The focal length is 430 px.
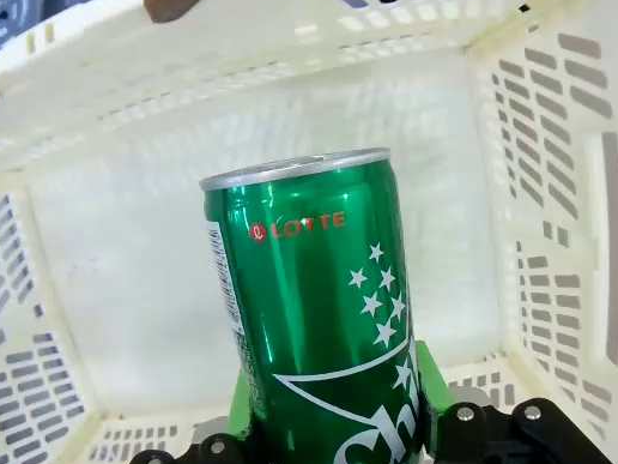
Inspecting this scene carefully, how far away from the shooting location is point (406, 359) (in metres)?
0.111

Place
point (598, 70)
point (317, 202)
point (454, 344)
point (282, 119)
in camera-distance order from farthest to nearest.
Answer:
point (454, 344)
point (282, 119)
point (598, 70)
point (317, 202)

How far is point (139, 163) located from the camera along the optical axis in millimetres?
301

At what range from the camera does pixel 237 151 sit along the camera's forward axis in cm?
29.5

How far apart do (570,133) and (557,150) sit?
17 mm

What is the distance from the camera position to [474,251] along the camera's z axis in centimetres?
29.9

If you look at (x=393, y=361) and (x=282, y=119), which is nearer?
(x=393, y=361)

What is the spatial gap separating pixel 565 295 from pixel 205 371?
0.885ft

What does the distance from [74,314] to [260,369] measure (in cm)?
29.3

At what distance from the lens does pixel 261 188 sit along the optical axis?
0.317 ft

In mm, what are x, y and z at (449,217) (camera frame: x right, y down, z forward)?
(99, -11, 296)

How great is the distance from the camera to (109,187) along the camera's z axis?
30.6 cm

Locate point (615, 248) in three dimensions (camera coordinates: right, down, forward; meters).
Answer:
(0.125, 0.005, 0.147)

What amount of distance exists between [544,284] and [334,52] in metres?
0.178

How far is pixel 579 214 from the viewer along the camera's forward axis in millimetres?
174

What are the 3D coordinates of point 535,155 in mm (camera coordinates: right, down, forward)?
(121, -43, 209)

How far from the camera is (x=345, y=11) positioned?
0.492 feet

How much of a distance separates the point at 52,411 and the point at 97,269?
12.4cm

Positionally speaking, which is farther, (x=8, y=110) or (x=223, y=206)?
(x=8, y=110)

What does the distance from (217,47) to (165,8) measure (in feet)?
0.199

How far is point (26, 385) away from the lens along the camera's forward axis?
26.7 centimetres

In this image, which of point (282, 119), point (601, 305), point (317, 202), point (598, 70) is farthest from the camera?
point (282, 119)

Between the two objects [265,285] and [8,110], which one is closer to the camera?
[265,285]
